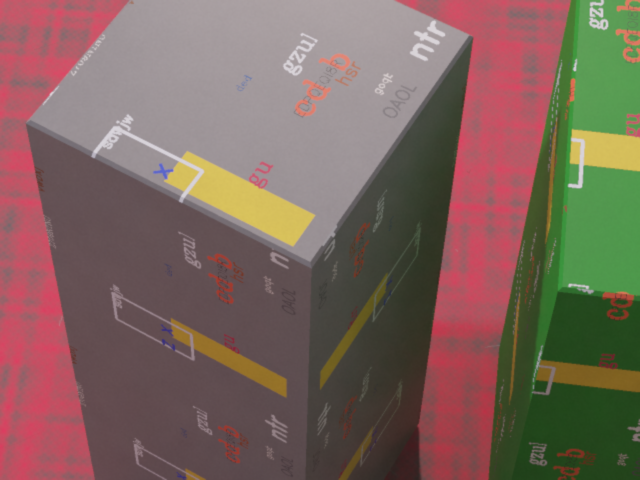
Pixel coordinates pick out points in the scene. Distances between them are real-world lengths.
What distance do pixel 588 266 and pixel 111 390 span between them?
154 millimetres

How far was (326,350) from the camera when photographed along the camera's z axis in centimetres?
41.6

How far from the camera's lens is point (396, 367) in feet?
1.623

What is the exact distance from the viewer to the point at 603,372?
15.79 inches

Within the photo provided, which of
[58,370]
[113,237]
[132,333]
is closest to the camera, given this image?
[113,237]

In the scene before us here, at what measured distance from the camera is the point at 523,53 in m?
0.645

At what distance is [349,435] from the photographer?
480 mm

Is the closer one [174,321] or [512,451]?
[174,321]

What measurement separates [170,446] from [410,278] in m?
0.082

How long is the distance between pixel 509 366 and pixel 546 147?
0.252 feet

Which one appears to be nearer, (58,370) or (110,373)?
(110,373)

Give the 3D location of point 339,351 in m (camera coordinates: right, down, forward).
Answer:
(0.005, 0.026, 0.427)

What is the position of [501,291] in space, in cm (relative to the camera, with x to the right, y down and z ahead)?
(5.9, 1.7, 59.1)

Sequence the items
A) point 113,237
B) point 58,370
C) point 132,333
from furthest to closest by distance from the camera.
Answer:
point 58,370, point 132,333, point 113,237

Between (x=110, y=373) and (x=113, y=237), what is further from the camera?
(x=110, y=373)

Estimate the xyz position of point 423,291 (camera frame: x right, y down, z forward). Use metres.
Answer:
(0.027, 0.014, 0.482)

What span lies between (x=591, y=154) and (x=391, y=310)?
0.274 feet

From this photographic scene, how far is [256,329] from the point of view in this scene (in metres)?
0.407

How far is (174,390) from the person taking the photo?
1.502 ft

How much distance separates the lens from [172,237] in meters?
0.395

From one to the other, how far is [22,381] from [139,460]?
78 millimetres

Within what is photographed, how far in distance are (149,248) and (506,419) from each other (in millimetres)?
137

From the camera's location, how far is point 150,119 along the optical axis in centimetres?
39.2
